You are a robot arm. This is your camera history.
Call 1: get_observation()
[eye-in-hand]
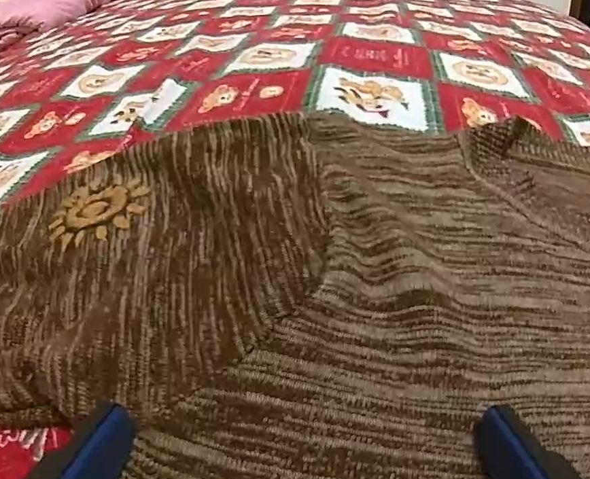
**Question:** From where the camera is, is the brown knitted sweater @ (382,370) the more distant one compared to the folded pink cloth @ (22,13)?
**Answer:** no

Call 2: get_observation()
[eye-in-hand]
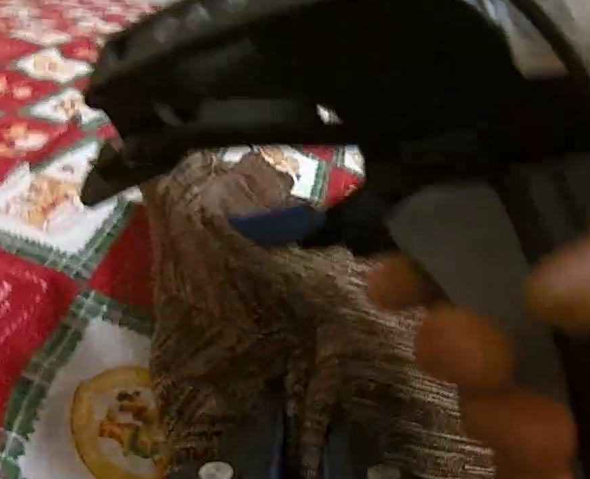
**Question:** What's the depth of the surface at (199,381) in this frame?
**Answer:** 11.8 centimeters

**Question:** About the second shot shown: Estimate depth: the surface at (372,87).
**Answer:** 7.4 centimeters

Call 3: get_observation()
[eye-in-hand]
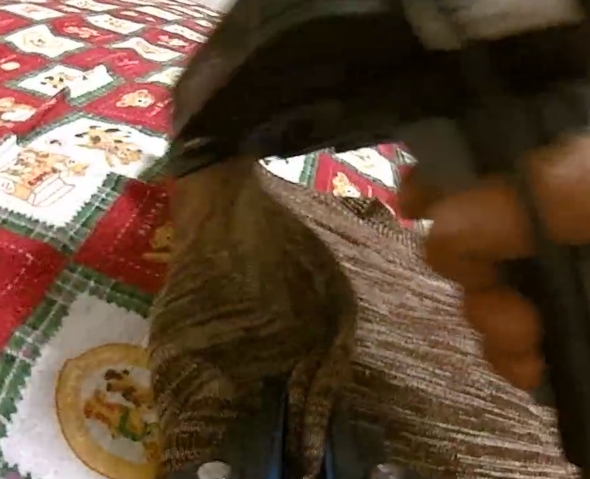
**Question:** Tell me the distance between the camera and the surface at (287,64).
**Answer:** 9.0 centimeters

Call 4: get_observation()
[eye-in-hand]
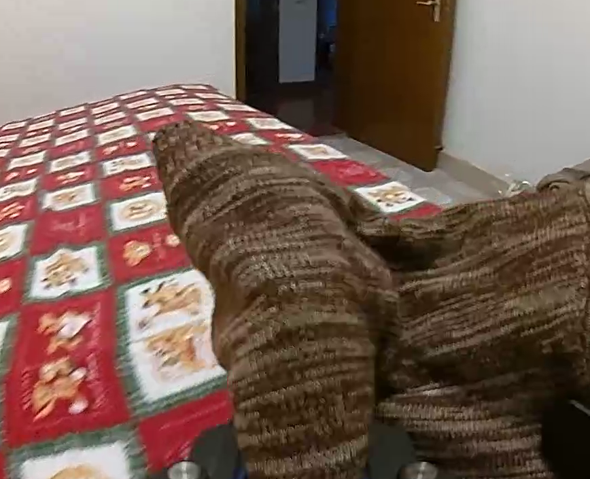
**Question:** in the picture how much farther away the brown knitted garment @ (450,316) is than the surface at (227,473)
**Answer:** 3.9 centimeters

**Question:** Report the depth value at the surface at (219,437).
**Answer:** 8.6 centimeters

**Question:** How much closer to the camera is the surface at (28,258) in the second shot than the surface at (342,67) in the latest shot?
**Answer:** 246.7 centimeters

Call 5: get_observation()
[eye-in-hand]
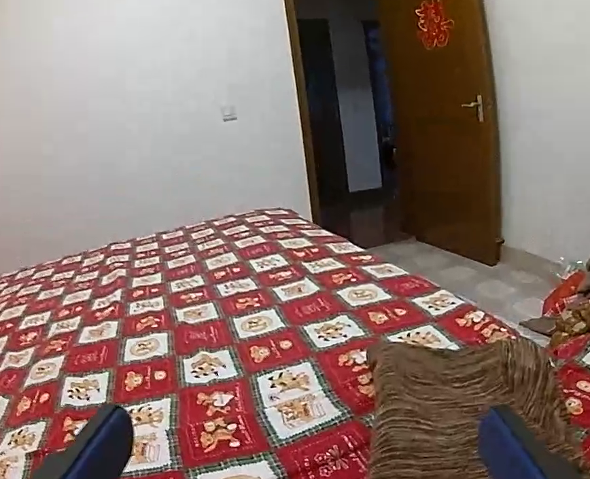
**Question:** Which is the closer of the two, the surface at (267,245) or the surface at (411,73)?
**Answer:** the surface at (267,245)

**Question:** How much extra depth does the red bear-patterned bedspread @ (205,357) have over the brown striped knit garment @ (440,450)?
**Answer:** 26.6 centimeters

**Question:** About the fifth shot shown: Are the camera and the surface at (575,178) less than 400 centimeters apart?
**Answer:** yes

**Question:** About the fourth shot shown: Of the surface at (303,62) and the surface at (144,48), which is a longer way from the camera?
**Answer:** the surface at (303,62)

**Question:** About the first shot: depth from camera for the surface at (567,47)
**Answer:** 46.8 centimeters

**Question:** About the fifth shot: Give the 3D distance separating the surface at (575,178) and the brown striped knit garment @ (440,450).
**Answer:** 189.6 centimeters

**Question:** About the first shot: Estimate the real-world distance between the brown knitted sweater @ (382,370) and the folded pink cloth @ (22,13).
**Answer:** 112.6 centimeters

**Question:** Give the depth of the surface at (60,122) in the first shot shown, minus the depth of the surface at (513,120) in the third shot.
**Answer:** 24.0 centimeters

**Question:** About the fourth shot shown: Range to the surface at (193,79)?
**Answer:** 205.6 centimeters

